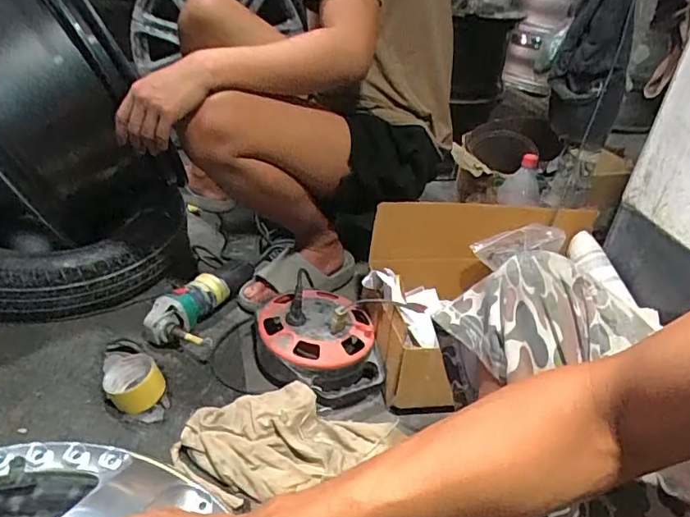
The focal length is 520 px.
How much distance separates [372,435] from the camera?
81.9 cm

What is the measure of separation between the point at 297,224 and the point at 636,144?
1514 millimetres

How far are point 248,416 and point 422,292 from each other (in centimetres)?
44.1

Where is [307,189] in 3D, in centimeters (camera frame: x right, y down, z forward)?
(-6.7, -12.2, 92.7)

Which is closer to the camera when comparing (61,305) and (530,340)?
(530,340)

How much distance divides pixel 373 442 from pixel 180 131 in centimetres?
55.5

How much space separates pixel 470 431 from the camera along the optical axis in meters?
0.337

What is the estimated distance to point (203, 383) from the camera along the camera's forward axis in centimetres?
89.0

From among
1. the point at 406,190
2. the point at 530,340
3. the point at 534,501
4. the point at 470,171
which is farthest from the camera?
the point at 470,171

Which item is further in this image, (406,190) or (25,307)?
(406,190)

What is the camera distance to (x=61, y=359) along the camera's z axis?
2.961 feet

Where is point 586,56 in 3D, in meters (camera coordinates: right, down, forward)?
(0.414, -0.347, 0.912)

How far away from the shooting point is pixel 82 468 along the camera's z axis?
477mm

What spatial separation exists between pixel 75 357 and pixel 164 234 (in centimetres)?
32.0

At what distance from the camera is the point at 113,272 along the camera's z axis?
991 mm

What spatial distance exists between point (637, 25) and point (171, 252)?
96.4 centimetres

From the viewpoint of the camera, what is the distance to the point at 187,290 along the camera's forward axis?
3.237ft

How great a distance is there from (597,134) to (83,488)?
96.5 centimetres

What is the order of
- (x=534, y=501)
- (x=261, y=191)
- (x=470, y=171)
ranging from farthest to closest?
(x=470, y=171)
(x=261, y=191)
(x=534, y=501)

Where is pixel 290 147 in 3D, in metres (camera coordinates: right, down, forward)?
(-0.091, -0.183, 0.864)

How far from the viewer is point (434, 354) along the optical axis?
2.692 ft

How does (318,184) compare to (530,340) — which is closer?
(530,340)

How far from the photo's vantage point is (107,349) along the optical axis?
925 mm
